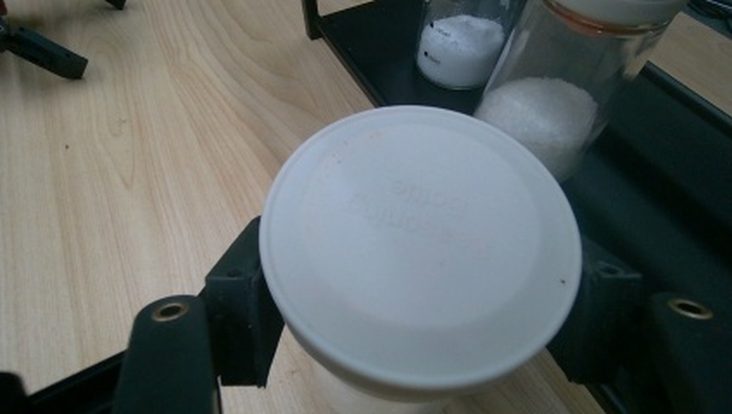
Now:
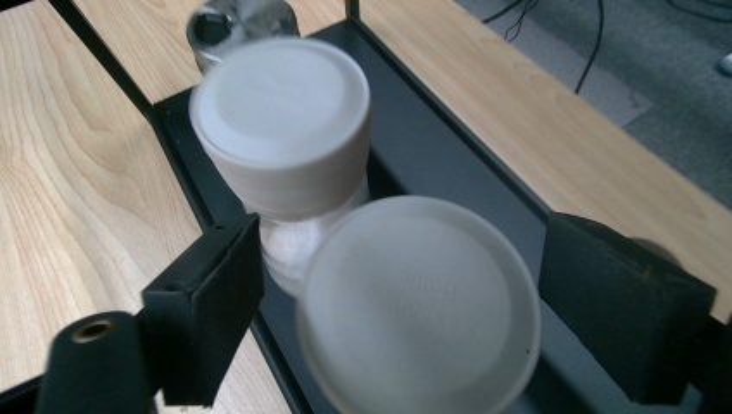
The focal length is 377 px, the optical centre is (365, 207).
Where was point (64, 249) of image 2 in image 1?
[239, 135]
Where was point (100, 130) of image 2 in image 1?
[261, 40]
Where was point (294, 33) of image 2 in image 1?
out of view
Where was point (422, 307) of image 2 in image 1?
moved
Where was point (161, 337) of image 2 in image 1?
on the gripper
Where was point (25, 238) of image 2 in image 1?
[199, 123]
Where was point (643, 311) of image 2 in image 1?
on the gripper
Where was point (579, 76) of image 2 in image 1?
hidden
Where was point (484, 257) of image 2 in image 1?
moved
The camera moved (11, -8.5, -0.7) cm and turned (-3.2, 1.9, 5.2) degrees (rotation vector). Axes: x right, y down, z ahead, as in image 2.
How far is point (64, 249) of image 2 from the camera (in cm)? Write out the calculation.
Same point in image 1: (239, 135)
Lens distortion: small
Corrected for the turn = (239, 135) rotated by (3.2, -1.9, -5.2) degrees = (216, 125)
Shift in x = 216 − 64 = 152 px
Pixels from centre = 216 − 365 = -149 px
Depth = (focal length × move right − pixels from centre × move ahead) ÷ shift = (377 × 11 − (-149) × (-0.7)) ÷ 152 = (4147 − 104.3) ÷ 152 = 4042.7 ÷ 152 = 26.6 cm
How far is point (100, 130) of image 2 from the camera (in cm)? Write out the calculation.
Same point in image 1: (261, 40)
Lens distortion: small
Corrected for the turn = (261, 40) rotated by (3.2, -1.9, -5.2) degrees = (228, 23)
Shift in x = 228 − 100 = 128 px
Pixels from centre = 228 − 365 = -137 px
Depth = (focal length × move right − pixels from centre × move ahead) ÷ shift = (377 × 11 − (-137) × (-0.7)) ÷ 128 = (4147 − 95.9) ÷ 128 = 4051.1 ÷ 128 = 31.6 cm
